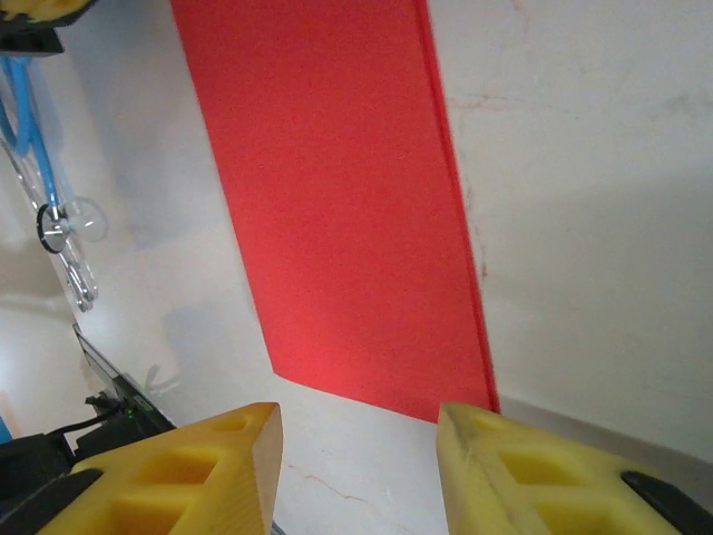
In this image, the depth of point (637,372) is roughly 7.8 cm.
In this image, the depth of point (232,488) is roughly 6.2 cm.
From where the picture was taken, point (510,171) is about 8.2 cm away.
The depth of point (416,292) is 11.1 cm.
